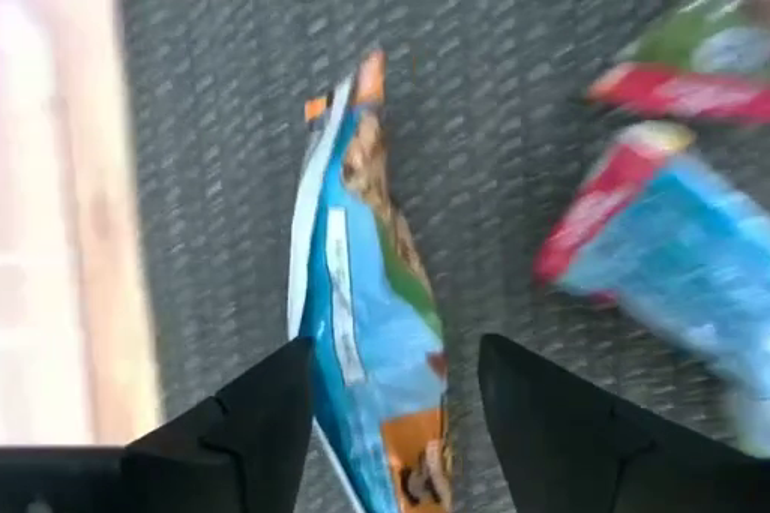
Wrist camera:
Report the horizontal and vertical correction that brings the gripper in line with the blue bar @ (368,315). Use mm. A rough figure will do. left: 7 millimetres, up: 11 millimetres
